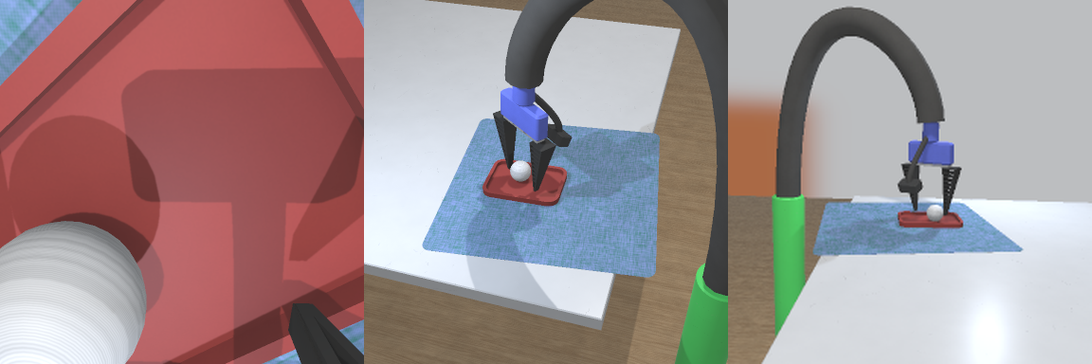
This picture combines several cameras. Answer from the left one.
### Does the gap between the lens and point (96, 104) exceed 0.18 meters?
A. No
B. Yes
A

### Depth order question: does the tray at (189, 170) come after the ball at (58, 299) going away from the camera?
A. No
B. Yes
B

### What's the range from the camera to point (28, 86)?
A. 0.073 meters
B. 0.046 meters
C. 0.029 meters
A

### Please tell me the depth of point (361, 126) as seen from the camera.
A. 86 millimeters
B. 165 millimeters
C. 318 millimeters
A

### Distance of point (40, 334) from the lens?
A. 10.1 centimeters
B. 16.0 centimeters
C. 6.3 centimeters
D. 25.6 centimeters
C

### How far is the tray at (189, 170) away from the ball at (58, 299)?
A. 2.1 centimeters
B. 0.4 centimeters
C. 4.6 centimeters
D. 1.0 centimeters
C

